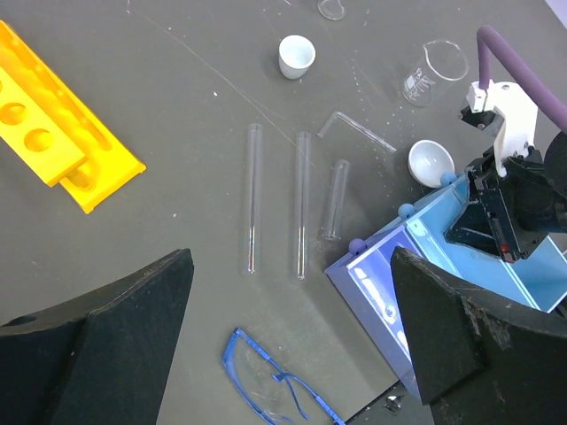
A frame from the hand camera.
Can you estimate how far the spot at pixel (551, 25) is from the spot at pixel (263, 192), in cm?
57.3

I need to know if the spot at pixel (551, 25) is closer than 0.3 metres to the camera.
nope

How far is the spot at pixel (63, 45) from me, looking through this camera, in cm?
40.7

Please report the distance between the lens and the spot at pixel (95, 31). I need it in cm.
41.9

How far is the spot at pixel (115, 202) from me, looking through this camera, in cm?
37.5

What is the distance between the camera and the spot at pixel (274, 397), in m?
0.358

